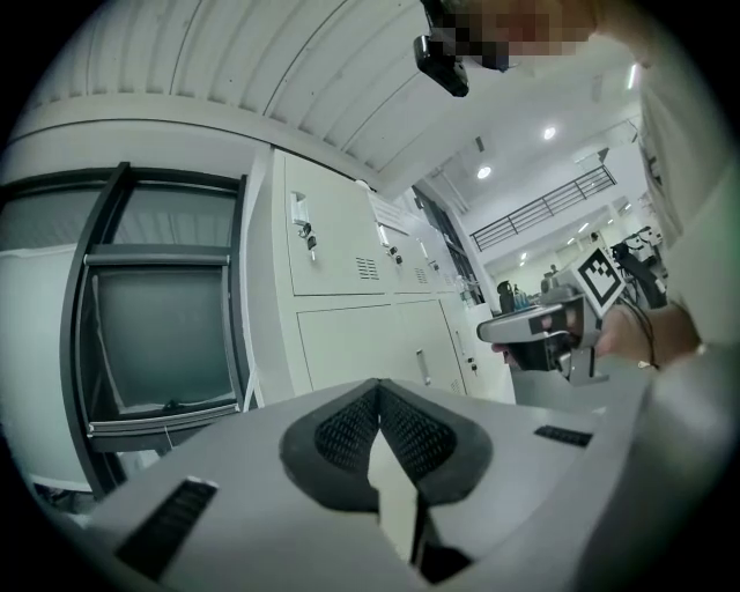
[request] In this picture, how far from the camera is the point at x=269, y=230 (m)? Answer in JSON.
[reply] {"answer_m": 0.314}
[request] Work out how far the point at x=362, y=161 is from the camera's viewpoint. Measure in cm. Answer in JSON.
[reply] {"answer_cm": 149.2}
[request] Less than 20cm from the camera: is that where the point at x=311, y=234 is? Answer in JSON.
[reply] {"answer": false}
